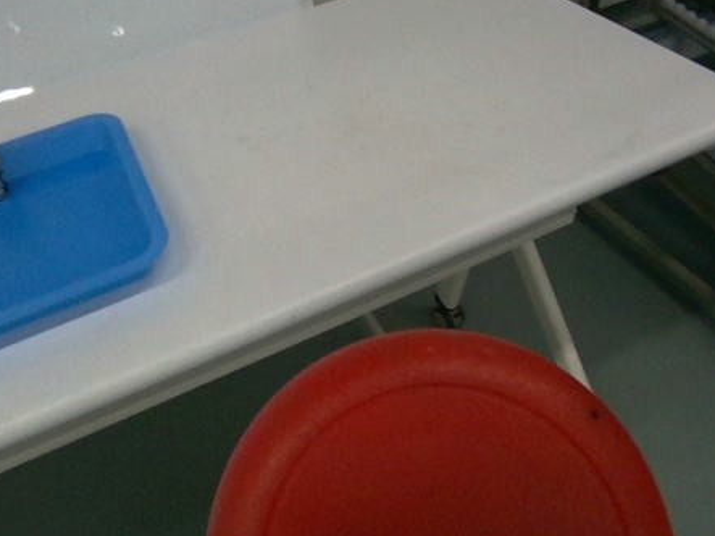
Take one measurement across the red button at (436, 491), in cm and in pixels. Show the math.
Real size ≈ 5.1 cm
Edges: (217, 491), (659, 491)
Size in pixels = 659 - 217 = 442 px
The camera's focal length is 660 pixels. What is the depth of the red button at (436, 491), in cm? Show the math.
Distance from the camera = focal length · real size / size in pixels = 660 · 5.1 / 442 = 7.6 cm
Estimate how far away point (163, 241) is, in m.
0.505
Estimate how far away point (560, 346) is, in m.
1.019
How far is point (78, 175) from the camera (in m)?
0.632
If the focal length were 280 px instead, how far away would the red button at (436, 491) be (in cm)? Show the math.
Distance from the camera = focal length · real size / size in pixels = 280 · 5.1 / 442 = 3.2 cm
